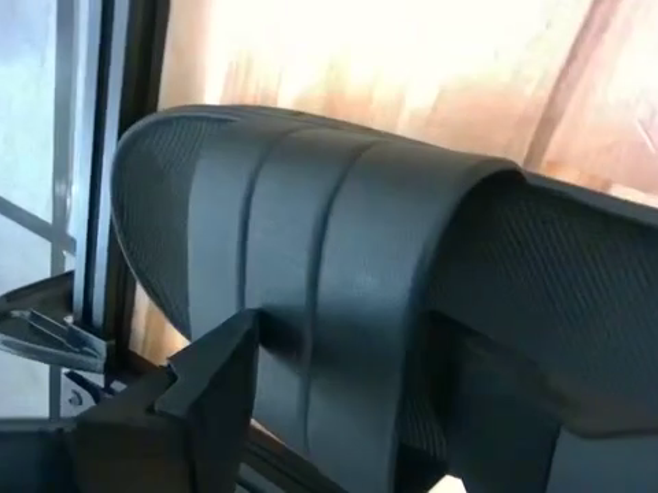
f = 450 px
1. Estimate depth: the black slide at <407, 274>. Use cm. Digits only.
8.9
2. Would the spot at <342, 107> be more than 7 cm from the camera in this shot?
Yep.
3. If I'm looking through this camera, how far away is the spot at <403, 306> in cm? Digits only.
9.0
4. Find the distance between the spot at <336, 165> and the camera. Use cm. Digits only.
10.2
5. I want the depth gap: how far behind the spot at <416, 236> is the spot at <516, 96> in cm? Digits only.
4.3
